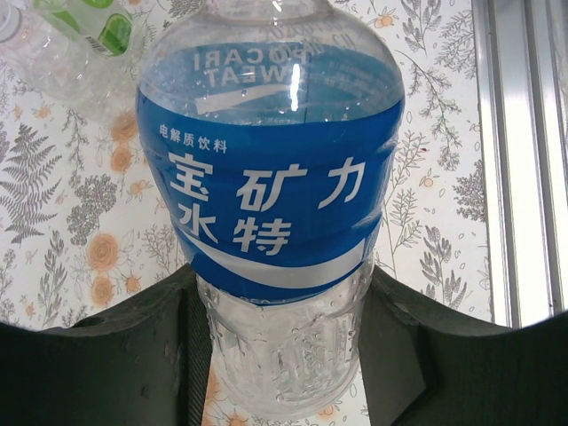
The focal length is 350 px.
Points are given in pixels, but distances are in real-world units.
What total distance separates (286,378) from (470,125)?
290mm

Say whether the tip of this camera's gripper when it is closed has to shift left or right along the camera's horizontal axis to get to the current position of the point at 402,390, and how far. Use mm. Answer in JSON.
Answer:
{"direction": "right", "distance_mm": 26}

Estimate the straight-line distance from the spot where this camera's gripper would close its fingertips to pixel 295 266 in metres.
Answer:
0.075

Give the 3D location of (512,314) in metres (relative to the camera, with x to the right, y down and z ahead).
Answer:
(0.184, 0.080, 0.272)

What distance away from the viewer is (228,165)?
61mm

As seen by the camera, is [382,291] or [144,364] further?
[382,291]

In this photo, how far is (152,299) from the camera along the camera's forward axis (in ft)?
0.301

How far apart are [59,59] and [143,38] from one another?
0.414 feet

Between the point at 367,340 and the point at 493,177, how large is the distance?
250 millimetres

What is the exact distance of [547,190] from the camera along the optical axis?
0.282 m

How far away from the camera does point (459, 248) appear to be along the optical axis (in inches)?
11.42

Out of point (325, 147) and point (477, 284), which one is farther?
point (477, 284)

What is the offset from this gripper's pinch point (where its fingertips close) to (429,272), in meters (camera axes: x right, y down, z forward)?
(0.125, 0.030, 0.143)

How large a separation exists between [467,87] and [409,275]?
0.178m

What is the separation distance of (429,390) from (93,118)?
1.511 ft

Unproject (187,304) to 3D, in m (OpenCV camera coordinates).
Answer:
(-0.027, 0.026, 0.101)

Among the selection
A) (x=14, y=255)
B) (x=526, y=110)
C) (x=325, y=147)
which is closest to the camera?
(x=325, y=147)

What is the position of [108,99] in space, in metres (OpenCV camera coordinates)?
(-0.208, -0.138, 0.417)

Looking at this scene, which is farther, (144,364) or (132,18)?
(132,18)

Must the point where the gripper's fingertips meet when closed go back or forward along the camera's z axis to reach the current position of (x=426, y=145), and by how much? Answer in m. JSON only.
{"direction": "forward", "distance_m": 0.163}

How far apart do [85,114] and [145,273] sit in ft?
0.716

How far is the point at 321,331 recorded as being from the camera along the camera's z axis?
97mm

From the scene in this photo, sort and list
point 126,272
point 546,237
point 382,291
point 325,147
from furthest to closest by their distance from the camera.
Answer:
point 126,272, point 546,237, point 382,291, point 325,147

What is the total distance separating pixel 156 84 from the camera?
7.0 cm

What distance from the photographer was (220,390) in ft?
1.043

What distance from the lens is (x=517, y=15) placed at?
31.3 centimetres

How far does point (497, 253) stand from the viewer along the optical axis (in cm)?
28.2
